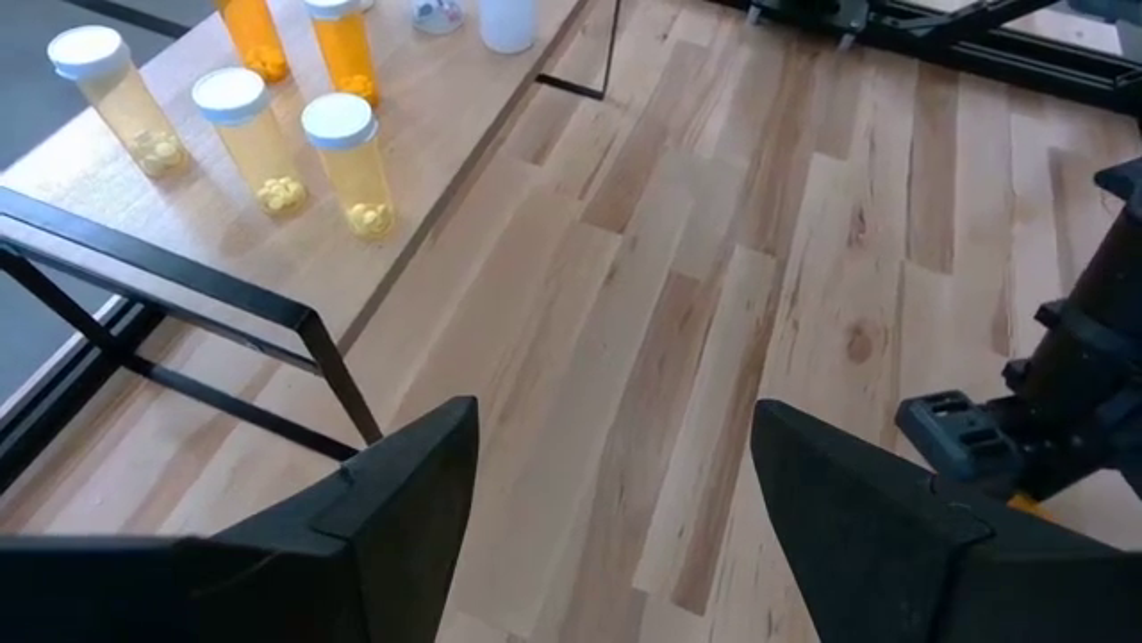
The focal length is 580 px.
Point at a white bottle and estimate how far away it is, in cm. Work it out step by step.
Position in the image: (502, 34)
Edge pixels: (480, 26), (534, 26)
Span in the image = 534 - 480 = 54 px
True span: about 3.2 cm
Distance from the camera = focal length * true span / span in the image = 580 * 3.2 / 54 = 34.4 cm
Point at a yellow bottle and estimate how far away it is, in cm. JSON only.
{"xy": [339, 122], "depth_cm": 21.8}
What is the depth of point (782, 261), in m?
0.468
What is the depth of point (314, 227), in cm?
26.6
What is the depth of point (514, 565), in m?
0.333
